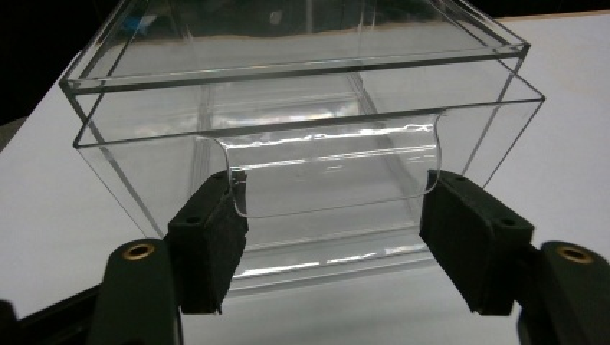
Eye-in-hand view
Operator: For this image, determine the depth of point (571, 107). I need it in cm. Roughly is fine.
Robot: 27 centimeters
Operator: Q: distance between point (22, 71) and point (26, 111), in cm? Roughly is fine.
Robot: 13 centimeters
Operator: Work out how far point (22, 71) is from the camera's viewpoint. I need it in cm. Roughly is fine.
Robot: 97 centimeters
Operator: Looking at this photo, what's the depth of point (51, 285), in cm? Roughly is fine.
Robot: 17 centimeters
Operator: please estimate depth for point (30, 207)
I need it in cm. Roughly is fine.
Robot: 21 centimeters
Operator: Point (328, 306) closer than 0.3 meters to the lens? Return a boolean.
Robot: true
